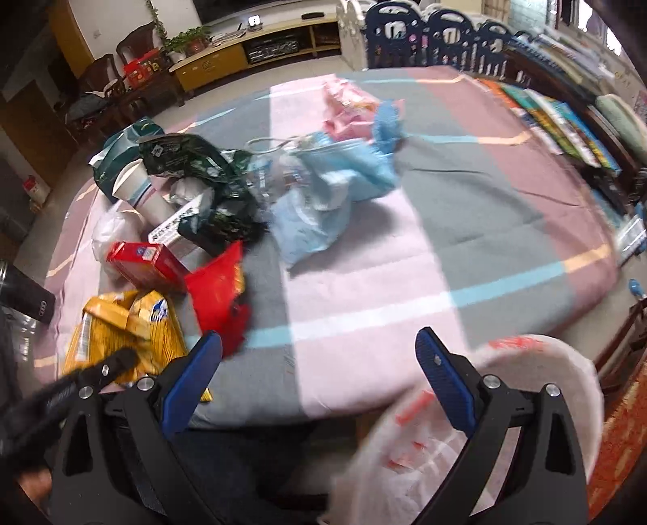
- Depth reading at the pink wrapper? Report lengths in cm. Just the number.
= 24.4
- How far off is point (419, 158) from whoever took this picture? Report lengths in cm. Just the number.
= 25.1
- what depth is point (131, 180) at
Report lengths in cm. Just the number.
= 20.1
- Give the pixel coordinates of a dark green bag.
= (189, 161)
- Give a pixel on a checked tablecloth, and its distance along the optical axis in cm.
= (464, 201), 21.9cm
